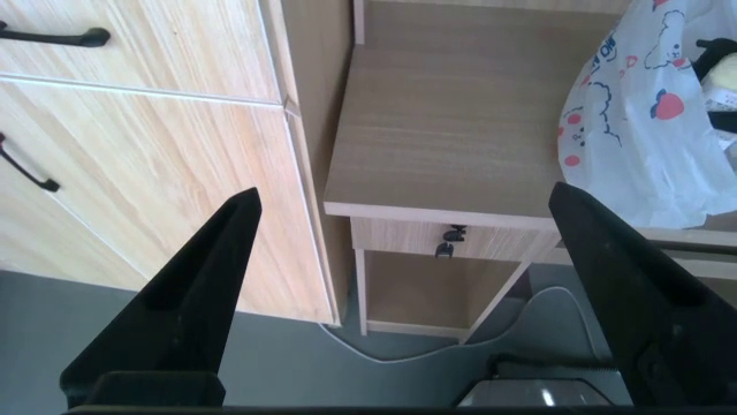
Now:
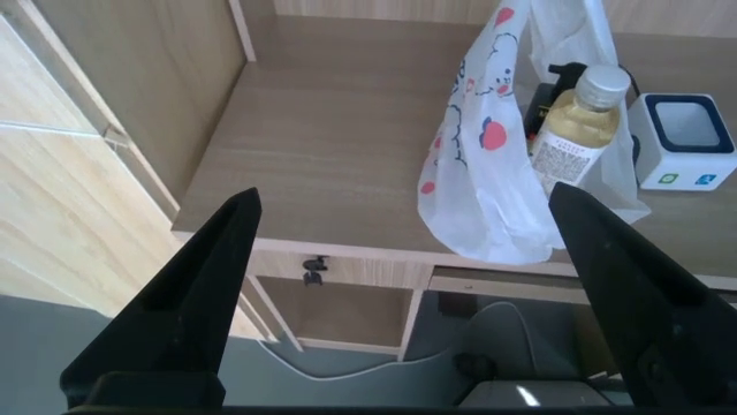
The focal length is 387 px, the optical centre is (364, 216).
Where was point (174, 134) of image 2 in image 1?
[317, 110]
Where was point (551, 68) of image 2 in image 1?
[697, 43]
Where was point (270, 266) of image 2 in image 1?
[395, 238]
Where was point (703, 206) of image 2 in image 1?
out of view
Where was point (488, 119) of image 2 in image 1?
[663, 91]
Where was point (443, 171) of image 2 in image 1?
[594, 143]
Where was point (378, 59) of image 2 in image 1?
[480, 43]
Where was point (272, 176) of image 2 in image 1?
[409, 152]
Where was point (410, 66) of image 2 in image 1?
[512, 50]
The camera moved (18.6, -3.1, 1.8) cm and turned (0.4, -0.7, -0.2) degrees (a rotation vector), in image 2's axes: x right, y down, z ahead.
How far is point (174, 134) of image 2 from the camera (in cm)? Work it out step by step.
Match in image 1: (317, 110)
Lens distortion: small
Corrected for the turn = (317, 110) rotated by (-0.4, 0.7, 0.2) degrees = (322, 113)
Disparity in x = 322 − 174 = 148 px
Pixels from centre = 322 − 364 = -42 px
Depth = (focal length × move right − pixels from centre × move ahead) ÷ disparity = (387 × 18.6 − (-42) × 1.8) ÷ 148 = (7198.2 − (-75.6)) ÷ 148 = 7273.8 ÷ 148 = 49.1 cm
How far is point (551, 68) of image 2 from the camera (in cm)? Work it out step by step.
Match in image 1: (697, 43)
Lens distortion: small
Corrected for the turn = (697, 43) rotated by (-0.4, 0.7, 0.2) degrees = (705, 46)
Disparity in x = 705 − 551 = 154 px
Pixels from centre = 705 − 364 = 341 px
Depth = (focal length × move right − pixels from centre × move ahead) ÷ disparity = (387 × 18.6 − 341 × 1.8) ÷ 154 = (7198.2 − 613.8) ÷ 154 = 6584.4 ÷ 154 = 42.8 cm
